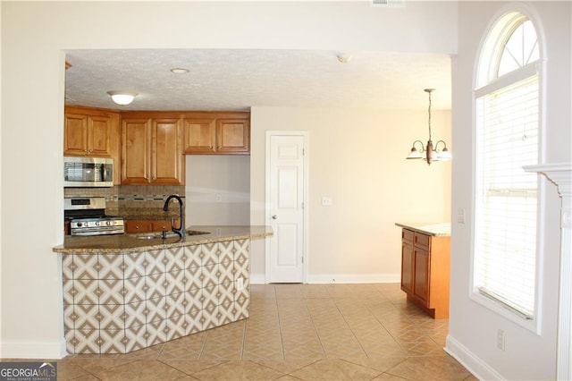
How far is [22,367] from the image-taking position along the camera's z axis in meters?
3.54

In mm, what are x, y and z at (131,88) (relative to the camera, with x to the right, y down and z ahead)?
(-1708, -1124, 5188)

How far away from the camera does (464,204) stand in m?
3.61

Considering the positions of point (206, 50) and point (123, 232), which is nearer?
point (206, 50)

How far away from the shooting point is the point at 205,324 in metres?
4.38

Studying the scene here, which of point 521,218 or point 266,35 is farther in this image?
point 266,35

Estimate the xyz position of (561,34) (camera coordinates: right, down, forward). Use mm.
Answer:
(1468, -831, 2494)

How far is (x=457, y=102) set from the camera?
3760mm

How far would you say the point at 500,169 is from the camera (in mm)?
3145

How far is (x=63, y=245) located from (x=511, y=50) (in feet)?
11.9

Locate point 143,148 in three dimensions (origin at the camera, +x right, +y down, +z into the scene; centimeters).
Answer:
(-205, -61, 674)

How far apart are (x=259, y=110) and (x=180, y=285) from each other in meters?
2.99

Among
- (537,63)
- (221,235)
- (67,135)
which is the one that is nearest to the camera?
(537,63)

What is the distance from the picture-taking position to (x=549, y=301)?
8.35 feet

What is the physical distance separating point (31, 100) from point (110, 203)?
3405 millimetres

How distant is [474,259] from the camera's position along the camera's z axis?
3.43m

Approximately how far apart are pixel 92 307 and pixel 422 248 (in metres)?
3.27

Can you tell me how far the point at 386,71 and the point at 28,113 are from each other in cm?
308

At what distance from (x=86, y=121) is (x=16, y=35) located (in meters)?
2.78

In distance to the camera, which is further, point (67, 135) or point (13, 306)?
point (67, 135)

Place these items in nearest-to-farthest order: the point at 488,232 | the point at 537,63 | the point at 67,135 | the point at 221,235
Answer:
the point at 537,63, the point at 488,232, the point at 221,235, the point at 67,135

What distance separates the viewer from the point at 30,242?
146 inches

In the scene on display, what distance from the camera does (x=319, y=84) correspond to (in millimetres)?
4945
